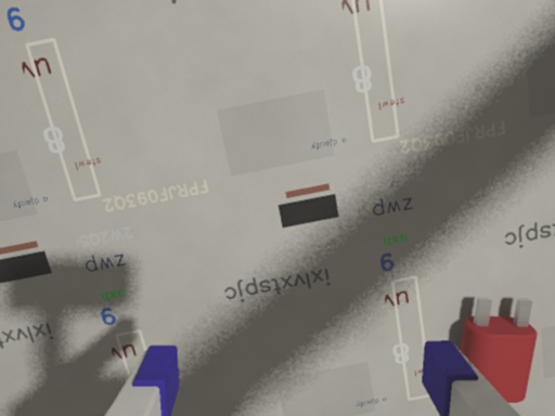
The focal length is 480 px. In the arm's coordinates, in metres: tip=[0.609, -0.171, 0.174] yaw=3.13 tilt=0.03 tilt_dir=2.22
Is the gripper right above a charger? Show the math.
Charger: pixel (501, 347)
Spot straight below the gripper: (281, 239)
Gap right in the picture ≈ 0.114 m
Gap up in the picture ≈ -0.053 m
Picture right, in the arm's axes = (cos(yaw), sin(yaw)) = (cos(3.13), sin(3.13)) = (-1.000, 0.012)
Picture up, in the arm's axes = (-sin(yaw), cos(yaw)) = (-0.012, -1.000)
Move = gap right * picture right + gap up * picture up = 0.114 * (-1.000, 0.012) + (-0.053) * (-0.012, -1.000) = (-0.113, 0.054) m
Target = tip + move = (0.609, -0.171) + (-0.113, 0.054) = (0.496, -0.117) m
Length of the move = sqrt((-0.113)^2 + 0.054^2) = 0.125 m
Lined up (within 0.02 m)? 0.125 >= 0.02, so no
